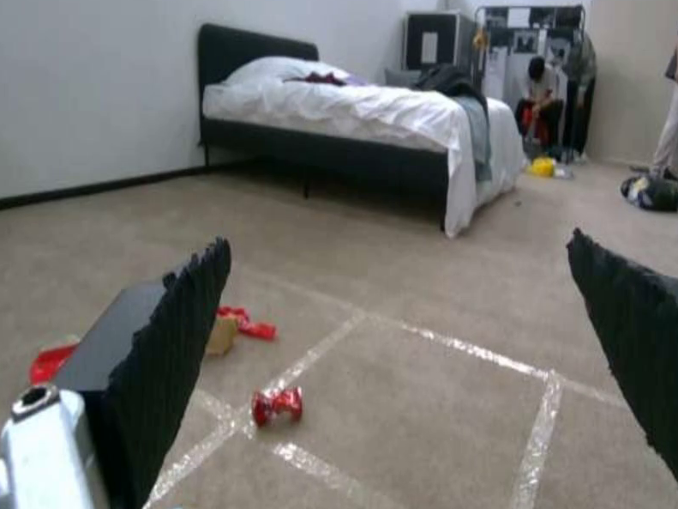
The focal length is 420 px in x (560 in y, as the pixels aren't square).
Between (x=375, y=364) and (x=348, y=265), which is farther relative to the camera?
(x=348, y=265)

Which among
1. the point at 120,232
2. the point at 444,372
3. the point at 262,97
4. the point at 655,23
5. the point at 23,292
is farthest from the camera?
the point at 655,23

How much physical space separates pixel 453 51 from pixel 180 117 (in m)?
3.528

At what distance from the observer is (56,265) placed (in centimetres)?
171.1

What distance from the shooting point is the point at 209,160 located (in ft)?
10.917

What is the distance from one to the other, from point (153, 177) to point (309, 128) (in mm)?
1128

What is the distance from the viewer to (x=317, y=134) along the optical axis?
2695 millimetres

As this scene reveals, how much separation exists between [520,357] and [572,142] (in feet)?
15.169

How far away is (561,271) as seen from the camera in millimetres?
1853

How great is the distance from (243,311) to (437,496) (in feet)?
2.486

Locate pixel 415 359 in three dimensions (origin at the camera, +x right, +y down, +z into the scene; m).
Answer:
(0.225, 0.229, 1.213)

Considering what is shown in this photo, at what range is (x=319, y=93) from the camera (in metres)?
2.670

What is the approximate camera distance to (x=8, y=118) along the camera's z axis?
226.9cm

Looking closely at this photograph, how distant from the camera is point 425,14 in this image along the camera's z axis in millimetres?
5307

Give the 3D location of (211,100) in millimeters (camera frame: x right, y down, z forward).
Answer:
(-948, -864, 3195)

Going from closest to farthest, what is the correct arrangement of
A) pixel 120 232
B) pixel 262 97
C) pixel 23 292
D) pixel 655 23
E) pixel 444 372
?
pixel 444 372, pixel 23 292, pixel 120 232, pixel 262 97, pixel 655 23

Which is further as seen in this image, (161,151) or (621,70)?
(621,70)

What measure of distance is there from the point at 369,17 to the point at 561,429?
471.7 centimetres

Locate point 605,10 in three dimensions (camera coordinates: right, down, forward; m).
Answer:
(3.255, -2.232, 4.849)

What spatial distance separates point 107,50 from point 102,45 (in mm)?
32

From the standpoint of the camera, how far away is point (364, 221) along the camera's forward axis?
2405mm

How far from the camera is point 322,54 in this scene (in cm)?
431.9

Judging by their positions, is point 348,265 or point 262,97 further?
point 262,97
